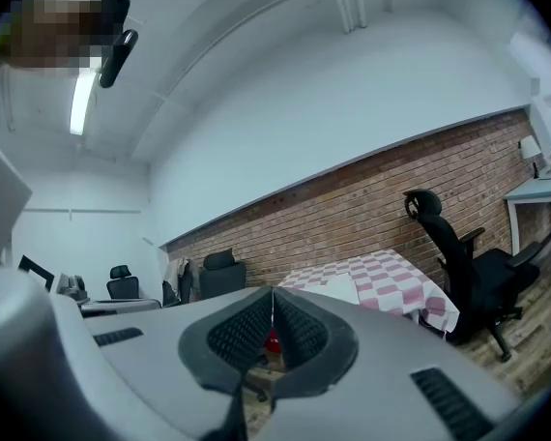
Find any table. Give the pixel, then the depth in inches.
(401, 279), 18.9 inches

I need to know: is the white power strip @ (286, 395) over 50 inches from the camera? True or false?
white power strip not found

